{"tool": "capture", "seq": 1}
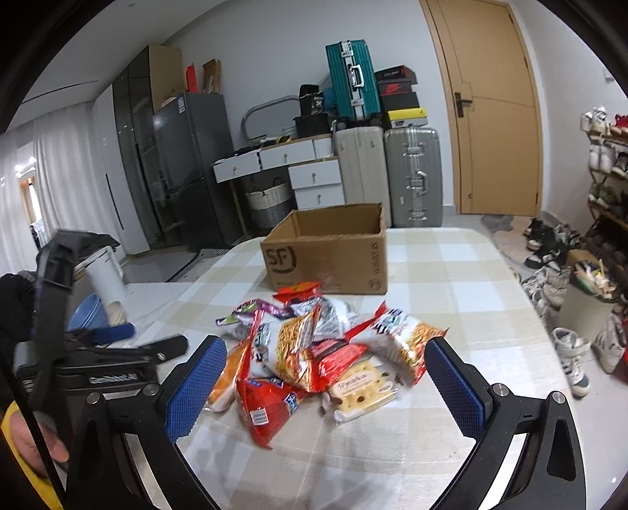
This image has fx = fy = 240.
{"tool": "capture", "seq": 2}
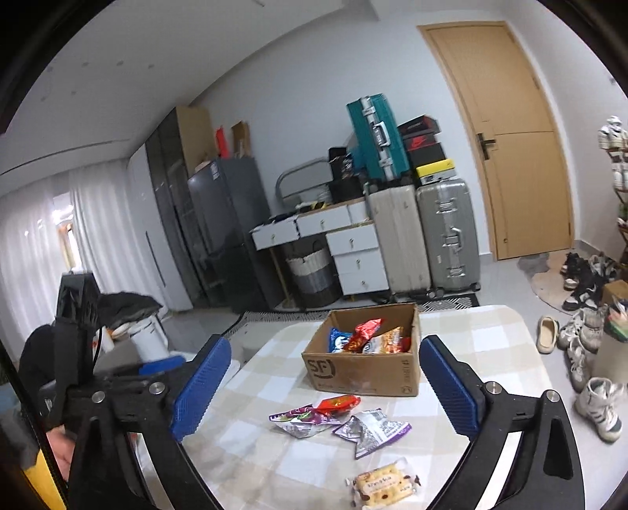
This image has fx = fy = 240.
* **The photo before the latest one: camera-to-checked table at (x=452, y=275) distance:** 41.7 cm
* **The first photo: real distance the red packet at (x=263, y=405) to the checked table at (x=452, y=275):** 38.9 cm
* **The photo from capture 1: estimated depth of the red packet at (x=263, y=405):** 21.3 cm
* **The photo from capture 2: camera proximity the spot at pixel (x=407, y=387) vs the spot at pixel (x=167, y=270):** the spot at pixel (x=407, y=387)
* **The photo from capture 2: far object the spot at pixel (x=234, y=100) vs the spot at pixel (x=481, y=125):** the spot at pixel (x=234, y=100)
